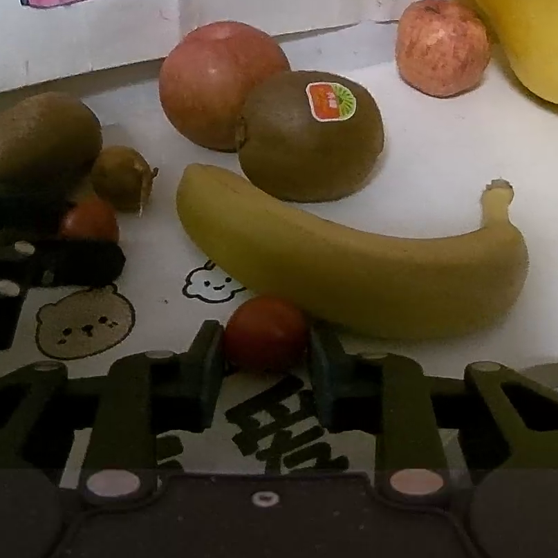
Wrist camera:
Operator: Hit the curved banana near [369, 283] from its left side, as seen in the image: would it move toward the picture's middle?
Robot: no
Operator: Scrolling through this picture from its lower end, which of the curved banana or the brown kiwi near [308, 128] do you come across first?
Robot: the curved banana
